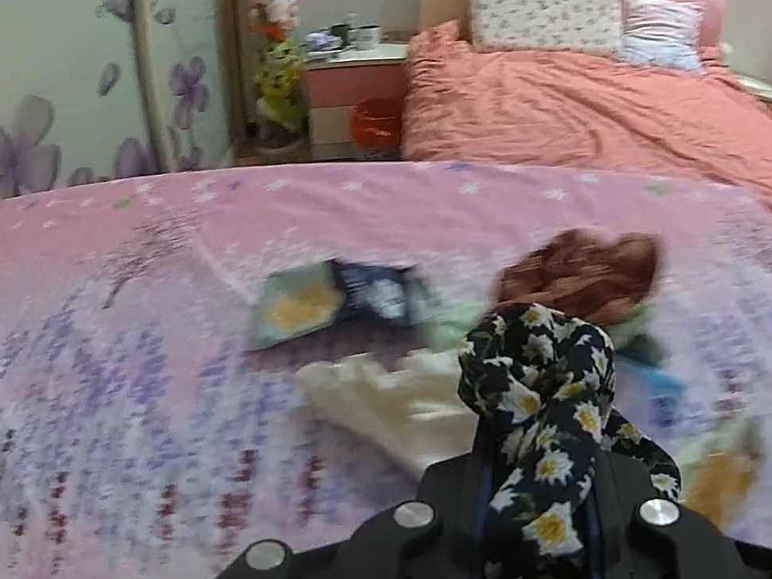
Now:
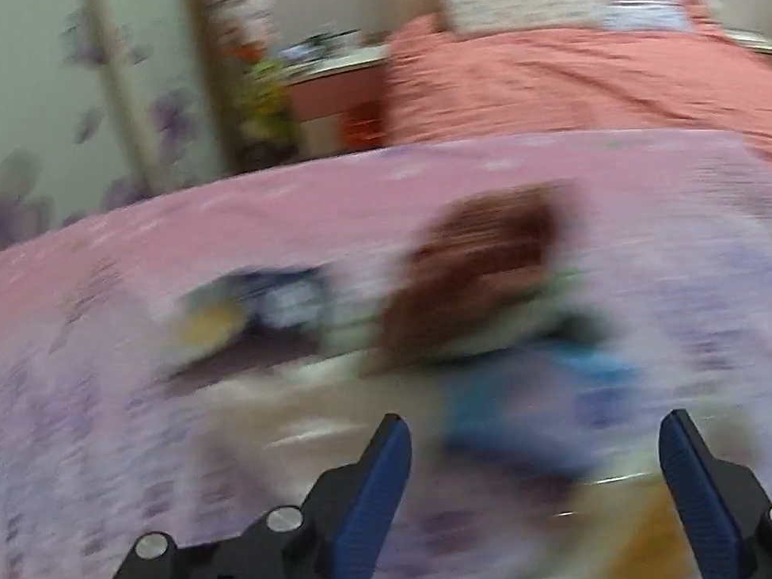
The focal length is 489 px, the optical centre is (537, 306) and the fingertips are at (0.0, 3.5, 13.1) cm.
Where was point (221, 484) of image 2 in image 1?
[310, 457]
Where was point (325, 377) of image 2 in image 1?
[437, 369]
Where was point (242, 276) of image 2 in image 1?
[342, 264]
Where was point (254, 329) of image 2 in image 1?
[354, 316]
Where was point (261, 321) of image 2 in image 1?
[371, 310]
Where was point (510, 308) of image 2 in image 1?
[612, 328]
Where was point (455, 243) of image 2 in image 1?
[577, 273]
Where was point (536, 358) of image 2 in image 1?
[619, 367]
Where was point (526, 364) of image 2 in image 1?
[614, 372]
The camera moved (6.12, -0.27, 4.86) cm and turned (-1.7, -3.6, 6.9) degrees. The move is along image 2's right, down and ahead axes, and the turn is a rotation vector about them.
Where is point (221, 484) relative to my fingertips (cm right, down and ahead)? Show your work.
Same point in image 1: (310, 457)
Lens distortion: too large to triangulate
Estimated depth ≈ 18.0 cm
Right of the camera ≈ -14.6 cm
Down from the camera ≈ 8.2 cm
Offset = (right, down, depth) - fingertips = (-14.6, 8.2, 18.0) - (0.0, 3.5, 13.1) = (-14.6, 4.7, 4.9) cm
Is that point where the fingertips would close? no
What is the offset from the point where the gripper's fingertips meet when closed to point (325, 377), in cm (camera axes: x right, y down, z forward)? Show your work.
Same point in image 1: (437, 369)
Lens distortion: too large to triangulate
Estimated depth ≈ 19.2 cm
Right of the camera ≈ -9.0 cm
Down from the camera ≈ 3.0 cm
Offset = (right, down, depth) - fingertips = (-9.0, 3.0, 19.2) - (0.0, 3.5, 13.1) = (-9.0, -0.5, 6.1) cm
Is that point where the fingertips would close? no
